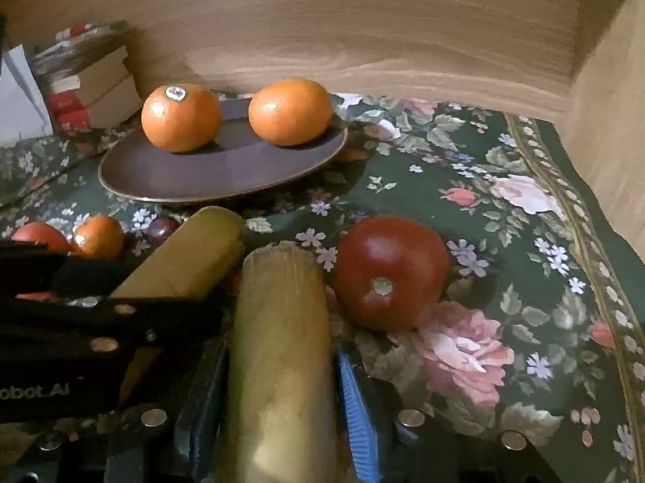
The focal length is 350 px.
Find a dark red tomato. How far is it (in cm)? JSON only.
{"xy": [393, 264], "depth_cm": 12.2}
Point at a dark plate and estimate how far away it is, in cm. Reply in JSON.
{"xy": [238, 162], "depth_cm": 25.3}
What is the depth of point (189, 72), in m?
0.368
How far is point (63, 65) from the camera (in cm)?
28.0
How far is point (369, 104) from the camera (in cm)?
30.3
